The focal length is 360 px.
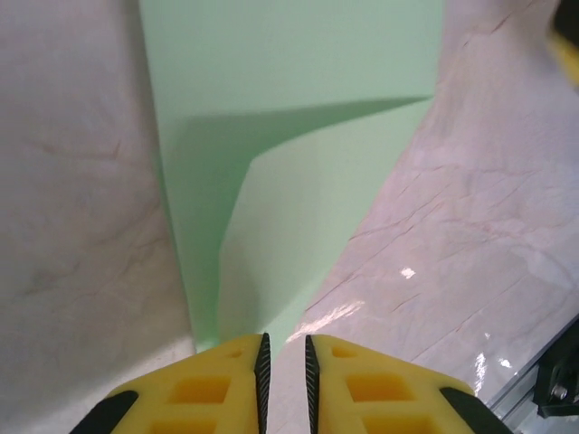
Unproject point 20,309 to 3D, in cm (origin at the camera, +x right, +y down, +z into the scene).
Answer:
(-5.7, 2.0, 7.6)

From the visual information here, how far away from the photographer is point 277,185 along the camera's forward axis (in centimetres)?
10.4

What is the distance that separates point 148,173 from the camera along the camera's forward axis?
0.08 metres

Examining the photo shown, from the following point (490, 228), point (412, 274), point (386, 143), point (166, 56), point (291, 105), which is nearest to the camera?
point (166, 56)

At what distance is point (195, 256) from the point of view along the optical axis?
0.314 feet

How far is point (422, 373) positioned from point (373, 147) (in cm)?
7.5

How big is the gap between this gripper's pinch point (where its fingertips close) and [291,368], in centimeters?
4.0

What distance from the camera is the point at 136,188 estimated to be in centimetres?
8.3

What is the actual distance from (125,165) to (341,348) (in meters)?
0.06

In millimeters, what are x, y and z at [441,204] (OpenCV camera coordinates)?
(67, -6, 150)

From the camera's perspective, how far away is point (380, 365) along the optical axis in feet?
0.23

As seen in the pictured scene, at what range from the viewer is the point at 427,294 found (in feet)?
0.54

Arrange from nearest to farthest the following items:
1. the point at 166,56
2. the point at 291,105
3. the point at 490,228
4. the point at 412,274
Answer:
the point at 166,56 < the point at 291,105 < the point at 412,274 < the point at 490,228

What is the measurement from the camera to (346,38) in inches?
4.02

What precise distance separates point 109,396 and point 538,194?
0.742 ft

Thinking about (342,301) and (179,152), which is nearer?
(179,152)

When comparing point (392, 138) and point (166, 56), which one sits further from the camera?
point (392, 138)

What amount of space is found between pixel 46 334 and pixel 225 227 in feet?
0.16

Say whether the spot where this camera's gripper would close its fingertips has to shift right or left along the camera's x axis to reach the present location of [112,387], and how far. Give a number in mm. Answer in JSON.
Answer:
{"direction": "left", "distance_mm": 46}

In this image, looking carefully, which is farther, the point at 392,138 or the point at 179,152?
the point at 392,138

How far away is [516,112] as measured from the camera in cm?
16.2

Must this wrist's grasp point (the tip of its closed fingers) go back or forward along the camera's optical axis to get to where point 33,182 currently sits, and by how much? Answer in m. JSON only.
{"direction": "back", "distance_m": 0.021}

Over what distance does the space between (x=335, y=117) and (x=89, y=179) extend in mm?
69

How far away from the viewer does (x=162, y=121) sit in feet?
0.27

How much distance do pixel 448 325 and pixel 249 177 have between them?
14.5 cm

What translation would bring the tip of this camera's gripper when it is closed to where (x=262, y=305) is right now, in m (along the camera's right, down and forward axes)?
(-0.008, -0.007, 0.021)

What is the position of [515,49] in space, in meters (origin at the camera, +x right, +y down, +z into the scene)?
(0.097, -0.071, 0.148)
